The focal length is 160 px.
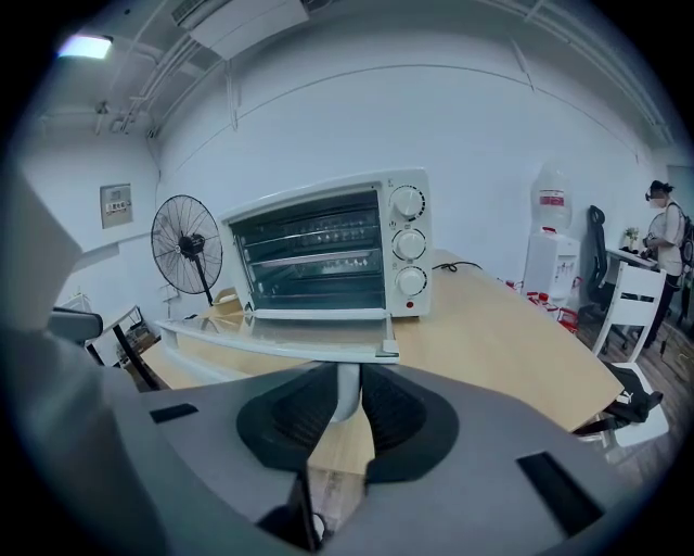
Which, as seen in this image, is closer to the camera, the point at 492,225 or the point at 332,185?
the point at 332,185

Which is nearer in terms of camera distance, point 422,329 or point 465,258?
point 422,329

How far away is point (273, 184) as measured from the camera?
1.098 m

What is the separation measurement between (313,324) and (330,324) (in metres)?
0.037

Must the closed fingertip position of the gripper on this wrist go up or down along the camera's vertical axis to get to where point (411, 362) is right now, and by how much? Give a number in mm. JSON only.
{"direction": "down", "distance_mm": 70}

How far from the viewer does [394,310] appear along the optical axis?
11.48 inches

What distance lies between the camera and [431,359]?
216mm

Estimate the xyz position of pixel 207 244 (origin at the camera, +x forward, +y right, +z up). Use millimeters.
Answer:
(1038, -1117, 274)

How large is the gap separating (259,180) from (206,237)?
24.20 inches

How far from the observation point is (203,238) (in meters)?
1.013

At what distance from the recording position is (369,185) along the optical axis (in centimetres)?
22.9

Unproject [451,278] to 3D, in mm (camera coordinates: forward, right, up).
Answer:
(484, 335, 3)

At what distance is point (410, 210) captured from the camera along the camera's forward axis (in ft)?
0.710

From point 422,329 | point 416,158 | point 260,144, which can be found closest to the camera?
point 422,329

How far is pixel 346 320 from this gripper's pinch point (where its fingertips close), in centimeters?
23.4

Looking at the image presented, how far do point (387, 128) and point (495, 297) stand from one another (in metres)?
1.161

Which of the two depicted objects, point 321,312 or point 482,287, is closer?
point 321,312

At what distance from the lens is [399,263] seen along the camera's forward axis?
0.258 m

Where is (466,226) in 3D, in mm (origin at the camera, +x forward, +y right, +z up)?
(942, 799, 361)

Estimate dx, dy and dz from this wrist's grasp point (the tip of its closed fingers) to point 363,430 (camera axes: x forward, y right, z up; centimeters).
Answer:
(3.2, 2.3, -11.0)

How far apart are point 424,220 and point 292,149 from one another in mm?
1281

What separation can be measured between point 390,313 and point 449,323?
0.121 meters

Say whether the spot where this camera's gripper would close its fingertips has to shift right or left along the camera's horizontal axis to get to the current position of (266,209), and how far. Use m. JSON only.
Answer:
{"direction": "left", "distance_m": 0.147}

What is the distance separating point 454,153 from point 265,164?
4.549 ft

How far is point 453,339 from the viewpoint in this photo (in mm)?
244

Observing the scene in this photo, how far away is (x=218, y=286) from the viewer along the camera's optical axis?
4.548 feet

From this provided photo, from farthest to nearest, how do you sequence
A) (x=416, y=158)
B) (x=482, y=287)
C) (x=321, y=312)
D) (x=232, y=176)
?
(x=232, y=176) → (x=416, y=158) → (x=482, y=287) → (x=321, y=312)
